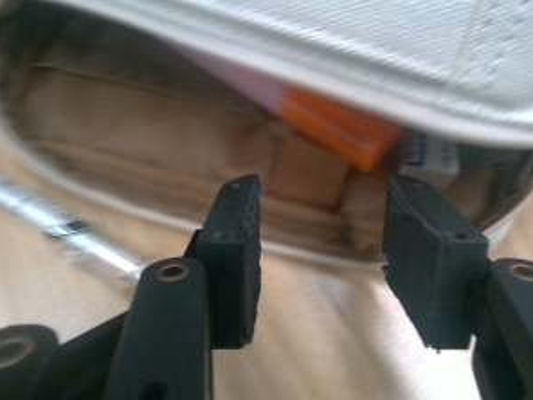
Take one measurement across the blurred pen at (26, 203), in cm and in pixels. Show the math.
Physical span: about 1.0 cm
Opposite edges: (19, 217), (33, 192)
Span in the image = sqrt((33 - 19)^2 + (217 - 192)^2) = 29 px
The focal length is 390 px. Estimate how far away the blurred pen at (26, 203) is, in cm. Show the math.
Distance from the camera = focal length * physical span / span in the image = 390 * 1.0 / 29 = 13.4 cm
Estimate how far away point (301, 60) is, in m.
0.096
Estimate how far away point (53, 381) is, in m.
0.054
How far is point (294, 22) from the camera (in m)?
0.092
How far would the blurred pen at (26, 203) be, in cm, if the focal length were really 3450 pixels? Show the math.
Distance from the camera = focal length * physical span / span in the image = 3450 * 1.0 / 29 = 119.0 cm
